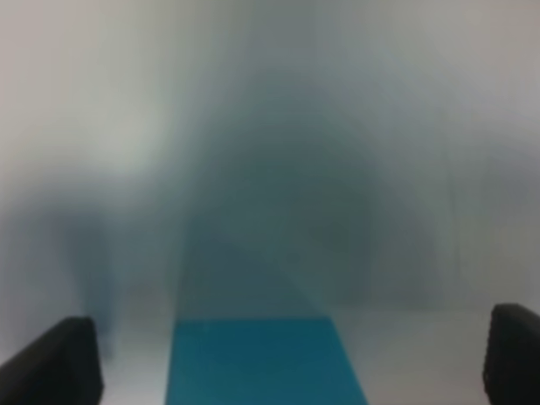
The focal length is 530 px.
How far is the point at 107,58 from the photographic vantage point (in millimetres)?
123

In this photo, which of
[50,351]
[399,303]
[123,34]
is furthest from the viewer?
[399,303]

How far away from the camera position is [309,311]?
146 mm

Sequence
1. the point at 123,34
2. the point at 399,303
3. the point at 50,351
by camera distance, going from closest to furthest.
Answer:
the point at 50,351
the point at 123,34
the point at 399,303

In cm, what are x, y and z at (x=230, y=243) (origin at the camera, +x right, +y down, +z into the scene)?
(-1.0, 1.1, 13.8)

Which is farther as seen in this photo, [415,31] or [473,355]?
[473,355]

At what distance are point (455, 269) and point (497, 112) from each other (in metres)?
0.04

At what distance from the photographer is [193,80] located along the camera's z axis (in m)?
0.13

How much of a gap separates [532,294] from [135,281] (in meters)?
0.11

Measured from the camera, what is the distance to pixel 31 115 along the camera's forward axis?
12.5 centimetres

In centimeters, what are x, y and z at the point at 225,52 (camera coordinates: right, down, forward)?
(-1.0, -3.5, 12.5)

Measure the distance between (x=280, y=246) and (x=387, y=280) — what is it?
3.1 cm

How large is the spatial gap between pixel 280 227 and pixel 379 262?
29mm

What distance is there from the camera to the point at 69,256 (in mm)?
134

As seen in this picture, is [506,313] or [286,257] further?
[286,257]

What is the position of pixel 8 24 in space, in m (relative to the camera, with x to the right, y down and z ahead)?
(-0.058, -0.040, 0.119)

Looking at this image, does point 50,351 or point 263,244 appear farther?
point 263,244

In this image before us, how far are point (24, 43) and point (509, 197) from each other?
0.409 feet

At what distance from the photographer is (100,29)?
0.12 meters

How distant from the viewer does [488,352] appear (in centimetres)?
11.9

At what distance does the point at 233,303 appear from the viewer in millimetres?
143

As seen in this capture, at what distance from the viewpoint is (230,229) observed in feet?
0.45
